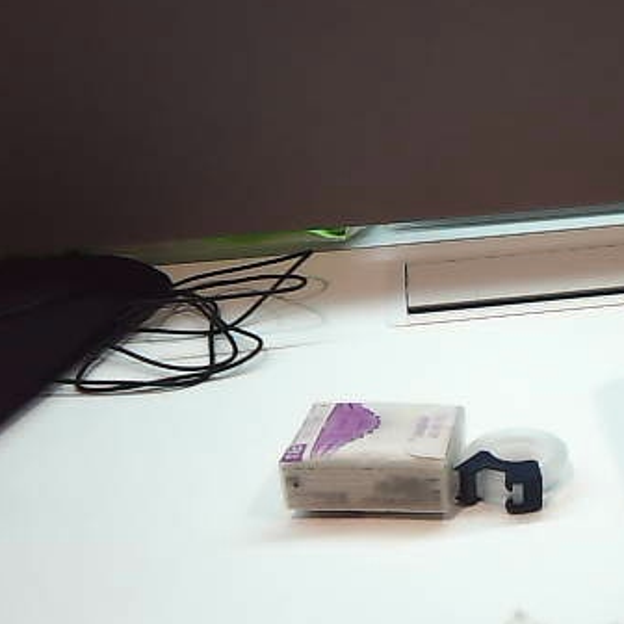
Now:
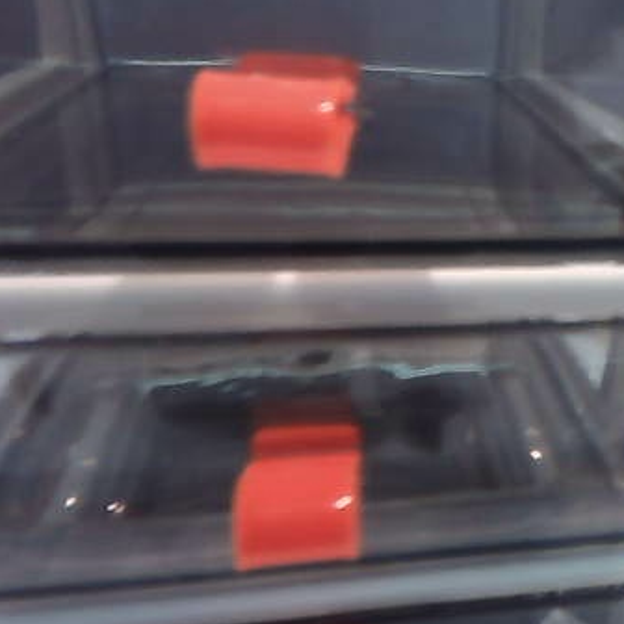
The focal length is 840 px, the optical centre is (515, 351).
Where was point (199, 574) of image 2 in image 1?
out of view
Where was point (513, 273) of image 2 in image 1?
out of view
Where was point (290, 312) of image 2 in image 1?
out of view
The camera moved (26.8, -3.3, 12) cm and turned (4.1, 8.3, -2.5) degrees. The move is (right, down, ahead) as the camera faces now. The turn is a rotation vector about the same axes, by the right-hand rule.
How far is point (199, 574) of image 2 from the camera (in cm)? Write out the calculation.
Same point in image 1: out of view, so can't triangulate
Estimated depth: about 13.8 cm
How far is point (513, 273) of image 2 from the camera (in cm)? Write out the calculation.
Same point in image 1: out of view, so can't triangulate
Estimated depth: about 12.8 cm
